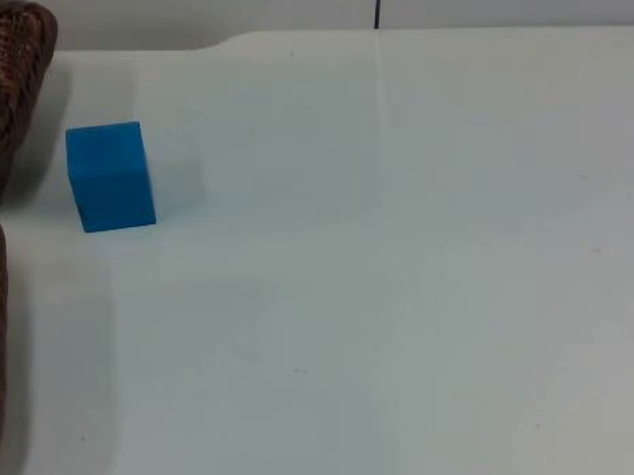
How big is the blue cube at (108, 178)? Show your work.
Real span ≈ 6.9 cm
Endpoints: (101, 124), (116, 229)
Apparent span = √((116 − 101)² + (229 − 124)²) = 106 px
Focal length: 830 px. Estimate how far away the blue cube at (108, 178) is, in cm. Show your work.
Depth = focal length × real span / apparent span = 830 × 6.9 / 106 = 54.0 cm
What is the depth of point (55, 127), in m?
0.638
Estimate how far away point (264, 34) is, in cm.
72.0
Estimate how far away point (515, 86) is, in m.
0.666
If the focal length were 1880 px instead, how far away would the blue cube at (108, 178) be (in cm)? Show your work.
Depth = focal length × real span / apparent span = 1880 × 6.9 / 106 = 122.4 cm
